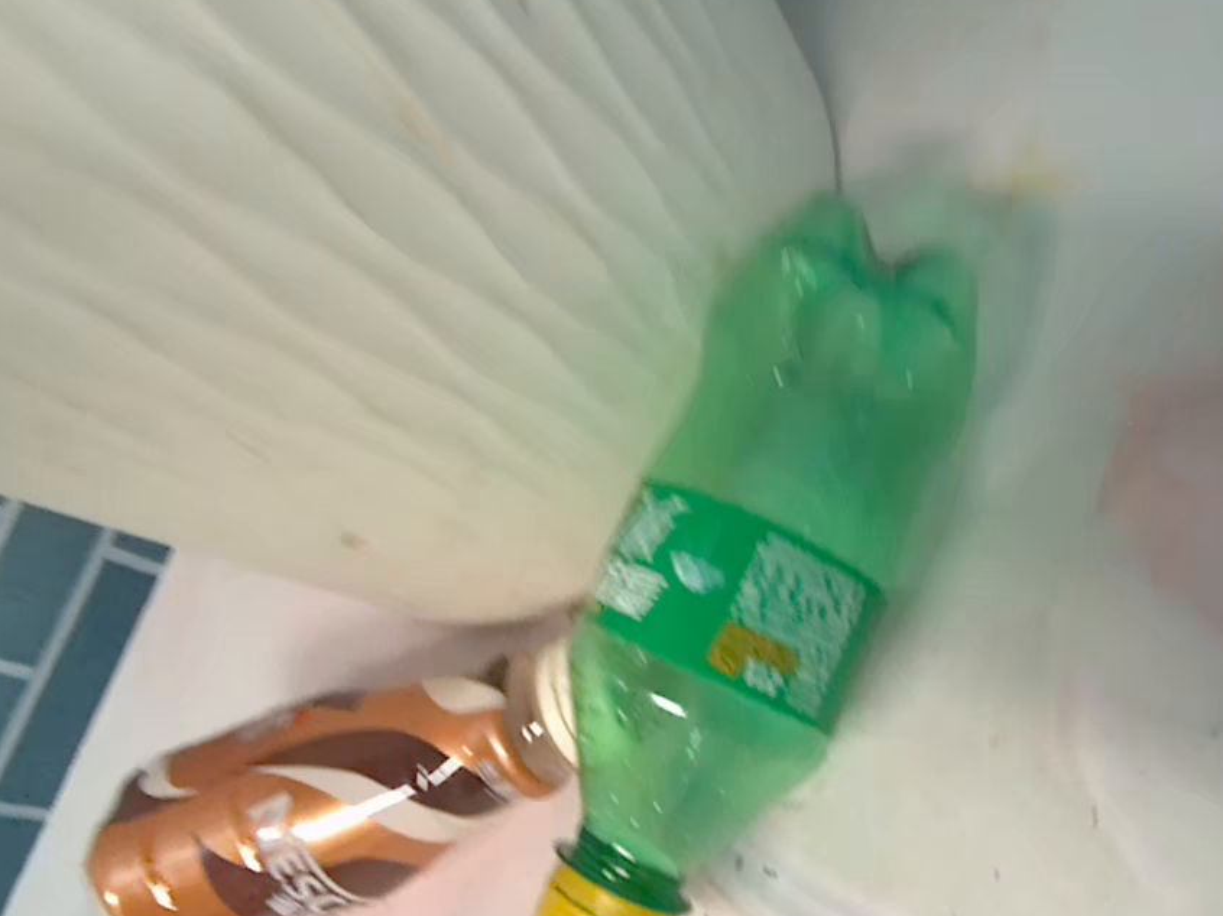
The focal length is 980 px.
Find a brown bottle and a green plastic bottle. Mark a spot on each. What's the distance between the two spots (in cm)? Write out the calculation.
Brown bottle: at (278, 821), depth: about 25.3 cm
Green plastic bottle: at (751, 568), depth: about 19.1 cm
Offset across the image: about 13.4 cm
Depth offset = 25.3 - 19.1 = 6.2 cm
Straight-line distance = sqrt(offset across the image^2 + depth offset^2) = sqrt(13.4^2 + 6.2^2) = 14.8 cm
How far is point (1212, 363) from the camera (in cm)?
21.2
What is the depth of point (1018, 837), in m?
0.205
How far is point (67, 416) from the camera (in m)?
0.180
